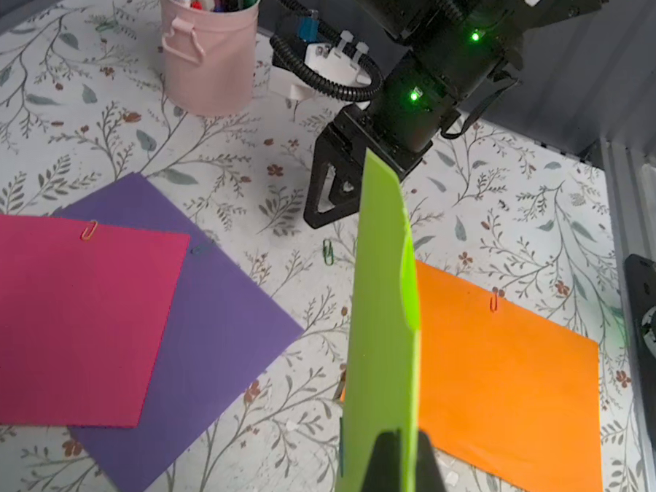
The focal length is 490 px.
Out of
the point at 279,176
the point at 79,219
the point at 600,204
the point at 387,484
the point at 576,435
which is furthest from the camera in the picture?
the point at 600,204

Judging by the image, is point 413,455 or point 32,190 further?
point 32,190

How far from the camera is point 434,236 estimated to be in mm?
494

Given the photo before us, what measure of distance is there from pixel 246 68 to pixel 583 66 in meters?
0.436

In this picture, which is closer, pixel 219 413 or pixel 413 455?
pixel 413 455

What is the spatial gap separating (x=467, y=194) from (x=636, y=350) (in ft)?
0.730

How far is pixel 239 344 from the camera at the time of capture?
1.313ft

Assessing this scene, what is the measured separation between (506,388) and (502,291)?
92 millimetres

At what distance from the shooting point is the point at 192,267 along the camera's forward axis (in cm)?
43.0

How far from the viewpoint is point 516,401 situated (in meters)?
0.406

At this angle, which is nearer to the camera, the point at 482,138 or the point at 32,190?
the point at 32,190

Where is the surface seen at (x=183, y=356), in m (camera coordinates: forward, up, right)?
(0.388, -0.072, -0.101)

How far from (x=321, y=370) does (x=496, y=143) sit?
0.366 meters

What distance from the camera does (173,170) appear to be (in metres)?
0.487

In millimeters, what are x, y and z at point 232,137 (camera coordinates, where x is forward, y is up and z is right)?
(523, 109, -96)

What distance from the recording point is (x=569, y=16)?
0.281 m

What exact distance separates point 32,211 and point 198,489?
250mm

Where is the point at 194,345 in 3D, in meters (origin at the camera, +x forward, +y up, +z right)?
(0.394, -0.065, -0.095)

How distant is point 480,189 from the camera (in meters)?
0.546

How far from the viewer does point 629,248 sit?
0.533m

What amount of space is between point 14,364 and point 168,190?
0.169 m

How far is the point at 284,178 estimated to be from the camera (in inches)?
19.85

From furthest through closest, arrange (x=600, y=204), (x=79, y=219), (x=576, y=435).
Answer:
(x=600, y=204) > (x=79, y=219) > (x=576, y=435)
